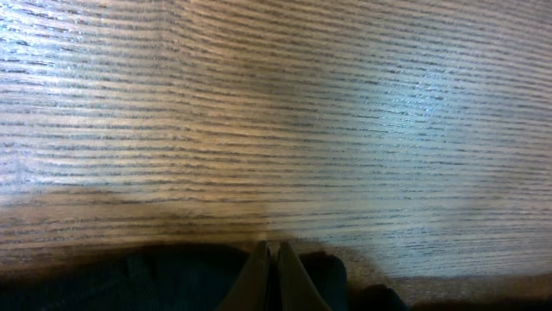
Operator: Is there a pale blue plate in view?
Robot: Nope.
